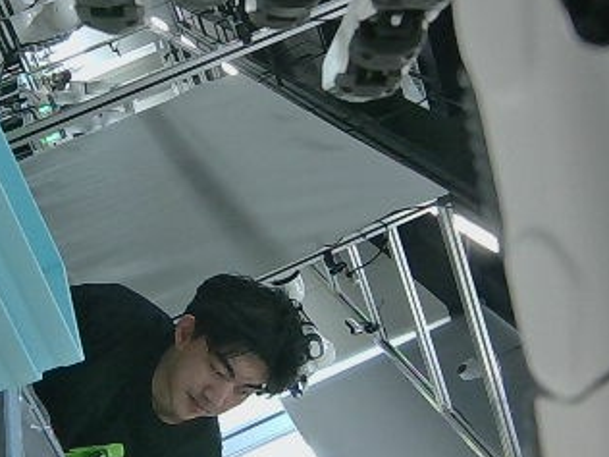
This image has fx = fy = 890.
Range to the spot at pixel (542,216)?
It's roughly 3.3 in from the lens.
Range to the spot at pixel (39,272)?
It's roughly 23.6 in from the lens.
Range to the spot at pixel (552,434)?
It's roughly 3.9 in from the lens.
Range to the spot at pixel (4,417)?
It's roughly 33.5 in from the lens.
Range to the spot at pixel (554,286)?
It's roughly 3.4 in from the lens.
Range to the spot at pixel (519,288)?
It's roughly 3.6 in from the lens.
